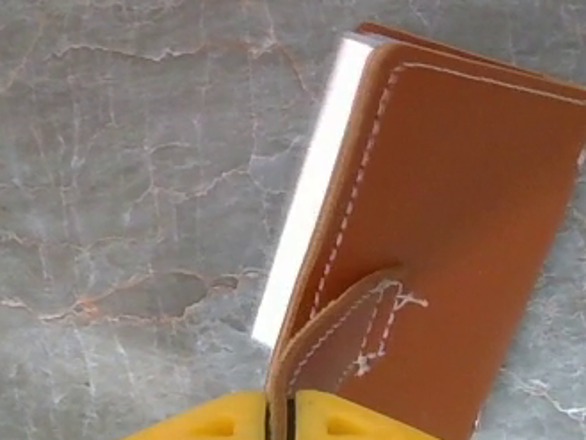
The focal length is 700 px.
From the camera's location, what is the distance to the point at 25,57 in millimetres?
277

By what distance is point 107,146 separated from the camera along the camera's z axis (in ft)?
0.852

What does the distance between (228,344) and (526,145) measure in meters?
0.134

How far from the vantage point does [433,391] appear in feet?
0.513

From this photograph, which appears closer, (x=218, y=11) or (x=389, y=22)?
(x=389, y=22)

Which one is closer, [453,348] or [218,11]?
[453,348]

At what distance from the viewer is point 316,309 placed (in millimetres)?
122

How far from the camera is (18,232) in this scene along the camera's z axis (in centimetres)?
28.6

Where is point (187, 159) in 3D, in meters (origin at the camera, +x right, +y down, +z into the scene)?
(-0.037, -0.021, 0.242)

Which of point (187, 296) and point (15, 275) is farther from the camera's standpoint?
point (15, 275)

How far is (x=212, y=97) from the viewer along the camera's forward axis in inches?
9.27

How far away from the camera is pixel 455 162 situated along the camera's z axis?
0.127 m

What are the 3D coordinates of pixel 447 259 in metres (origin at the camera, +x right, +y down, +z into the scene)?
(0.030, 0.007, 0.137)

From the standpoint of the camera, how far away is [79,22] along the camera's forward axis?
10.32 inches

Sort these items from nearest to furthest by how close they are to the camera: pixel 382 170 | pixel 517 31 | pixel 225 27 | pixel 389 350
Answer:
pixel 382 170, pixel 389 350, pixel 517 31, pixel 225 27

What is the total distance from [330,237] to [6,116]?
0.214m

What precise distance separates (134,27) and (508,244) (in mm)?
164

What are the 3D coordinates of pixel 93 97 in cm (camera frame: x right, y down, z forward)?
(-7.6, -4.7, 26.1)

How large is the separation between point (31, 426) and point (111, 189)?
0.108 metres

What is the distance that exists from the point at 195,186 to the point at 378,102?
140 millimetres

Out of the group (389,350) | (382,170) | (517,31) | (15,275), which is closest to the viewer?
(382,170)

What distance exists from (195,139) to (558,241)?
0.122 m

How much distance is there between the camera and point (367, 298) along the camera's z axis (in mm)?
125
